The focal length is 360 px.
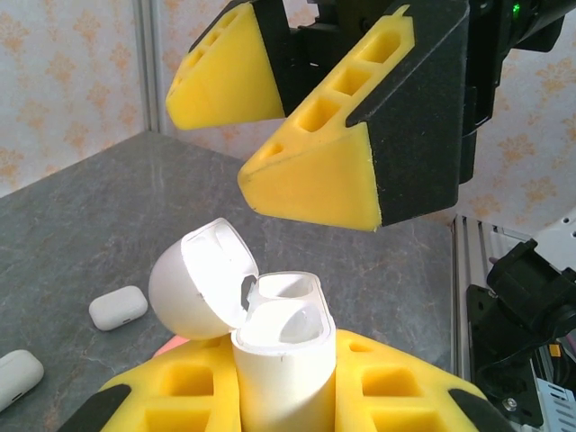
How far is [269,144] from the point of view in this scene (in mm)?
97

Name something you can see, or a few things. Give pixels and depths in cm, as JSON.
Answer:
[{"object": "charging case", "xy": [283, 337], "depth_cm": 6.9}, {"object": "lid", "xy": [193, 279], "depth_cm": 6.2}]

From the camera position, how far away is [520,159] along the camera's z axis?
0.624 meters

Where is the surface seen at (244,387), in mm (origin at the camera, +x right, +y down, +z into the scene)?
(-7, 32, 66)

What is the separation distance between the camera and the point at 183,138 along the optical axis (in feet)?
2.873

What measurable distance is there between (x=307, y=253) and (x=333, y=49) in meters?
0.415

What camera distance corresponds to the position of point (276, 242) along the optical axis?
0.567 m

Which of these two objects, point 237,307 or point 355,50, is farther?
point 355,50

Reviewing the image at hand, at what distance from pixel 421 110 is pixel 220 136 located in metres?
0.786

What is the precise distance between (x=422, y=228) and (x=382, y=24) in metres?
0.618

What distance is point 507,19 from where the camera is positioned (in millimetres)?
96

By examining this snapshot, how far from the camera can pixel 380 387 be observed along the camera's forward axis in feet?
0.229

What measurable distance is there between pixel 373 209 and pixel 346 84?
0.114 feet

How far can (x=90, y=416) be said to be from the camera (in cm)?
5.3

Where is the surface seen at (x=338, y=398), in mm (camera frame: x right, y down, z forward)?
(9, 31, 60)

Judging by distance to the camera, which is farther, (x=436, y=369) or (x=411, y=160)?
(x=411, y=160)

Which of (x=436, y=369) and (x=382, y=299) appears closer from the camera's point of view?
(x=436, y=369)

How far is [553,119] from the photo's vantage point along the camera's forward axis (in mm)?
576
